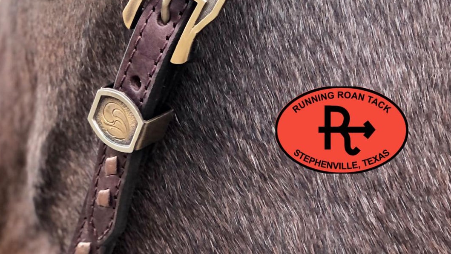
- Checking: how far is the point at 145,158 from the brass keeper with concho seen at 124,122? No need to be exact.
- About 0.02 metres.
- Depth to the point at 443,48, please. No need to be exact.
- About 0.34 metres.
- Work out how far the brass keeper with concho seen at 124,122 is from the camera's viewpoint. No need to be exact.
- About 0.36 metres.
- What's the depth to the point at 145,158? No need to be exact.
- About 0.37 metres.
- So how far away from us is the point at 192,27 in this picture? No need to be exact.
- About 0.34 metres.
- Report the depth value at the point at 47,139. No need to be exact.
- About 0.41 metres.
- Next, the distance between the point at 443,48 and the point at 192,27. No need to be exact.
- About 0.09 metres.
